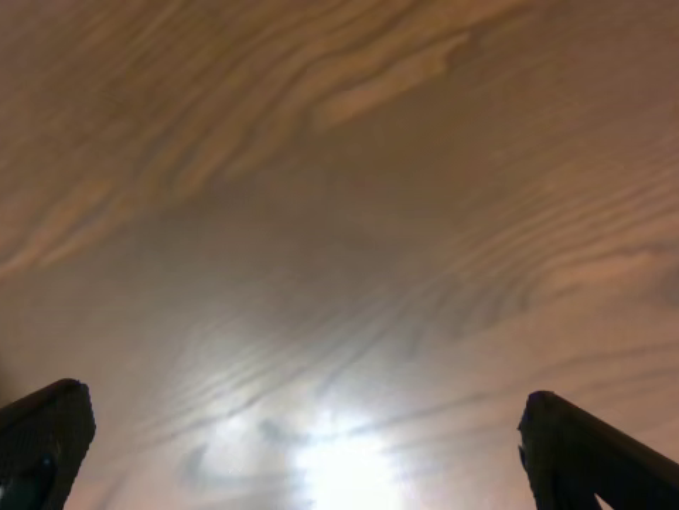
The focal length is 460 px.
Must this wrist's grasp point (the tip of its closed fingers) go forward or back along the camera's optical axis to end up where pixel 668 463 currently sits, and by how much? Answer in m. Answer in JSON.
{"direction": "back", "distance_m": 0.025}

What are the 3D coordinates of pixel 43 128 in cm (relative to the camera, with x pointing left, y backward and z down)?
(20.7, -30.3, -8.9)

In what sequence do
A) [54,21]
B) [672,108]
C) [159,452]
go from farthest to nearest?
[159,452] > [672,108] > [54,21]

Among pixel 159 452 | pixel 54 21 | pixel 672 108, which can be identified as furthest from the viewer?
pixel 159 452

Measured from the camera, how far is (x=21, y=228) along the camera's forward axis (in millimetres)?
315

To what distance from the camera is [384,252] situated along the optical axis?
1.085ft

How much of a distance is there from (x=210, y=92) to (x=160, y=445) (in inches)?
10.62

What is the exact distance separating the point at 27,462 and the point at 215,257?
0.847ft

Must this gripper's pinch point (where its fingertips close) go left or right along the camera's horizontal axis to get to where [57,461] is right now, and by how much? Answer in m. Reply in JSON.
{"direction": "left", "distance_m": 0.045}

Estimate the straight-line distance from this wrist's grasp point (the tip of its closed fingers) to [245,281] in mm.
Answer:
244

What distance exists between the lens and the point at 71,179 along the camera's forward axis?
310 mm

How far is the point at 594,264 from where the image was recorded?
1.112ft

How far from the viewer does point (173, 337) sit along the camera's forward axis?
1.100 ft

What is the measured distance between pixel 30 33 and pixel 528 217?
0.364m

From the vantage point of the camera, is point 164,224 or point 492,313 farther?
point 492,313

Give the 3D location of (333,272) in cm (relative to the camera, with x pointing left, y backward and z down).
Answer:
(0.5, -33.2, 1.3)

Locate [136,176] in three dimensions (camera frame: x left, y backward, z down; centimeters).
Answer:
(14.3, -31.2, -5.5)

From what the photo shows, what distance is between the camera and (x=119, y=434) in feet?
1.140

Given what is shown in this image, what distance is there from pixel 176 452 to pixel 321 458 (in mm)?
115

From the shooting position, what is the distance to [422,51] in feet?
1.007

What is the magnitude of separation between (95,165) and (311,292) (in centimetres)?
17.8

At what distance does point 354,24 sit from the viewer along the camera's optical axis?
302 mm

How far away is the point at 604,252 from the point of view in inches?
13.29

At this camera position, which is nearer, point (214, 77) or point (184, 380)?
point (214, 77)

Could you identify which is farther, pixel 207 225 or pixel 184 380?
pixel 184 380

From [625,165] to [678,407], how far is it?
0.616ft

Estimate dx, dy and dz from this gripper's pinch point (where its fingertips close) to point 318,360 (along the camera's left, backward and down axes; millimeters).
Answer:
(8, -249, 44)
